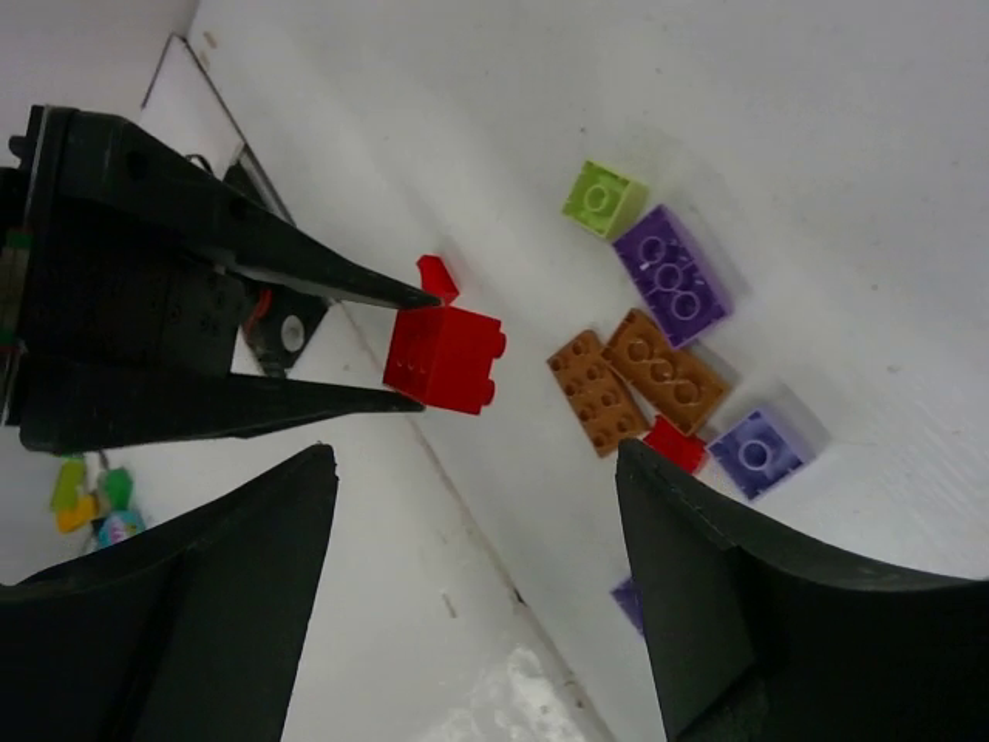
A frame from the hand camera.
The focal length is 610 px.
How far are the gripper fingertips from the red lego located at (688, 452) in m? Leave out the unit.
0.174

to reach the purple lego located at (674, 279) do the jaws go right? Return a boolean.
True

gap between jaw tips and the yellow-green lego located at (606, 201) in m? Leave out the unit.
0.196

